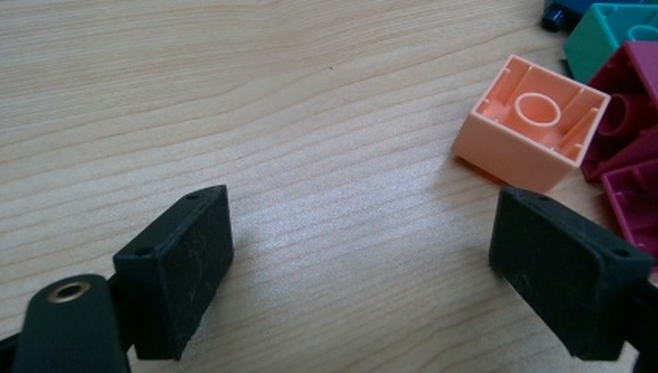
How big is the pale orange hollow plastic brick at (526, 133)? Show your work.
Physical size: about 3.6 cm
Opposite edges: (504, 179), (556, 74)
Size in pixels = sqrt((556 - 504)^2 + (179 - 74)^2) = 117 px
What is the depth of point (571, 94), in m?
0.104
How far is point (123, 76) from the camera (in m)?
0.137
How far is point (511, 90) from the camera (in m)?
0.112
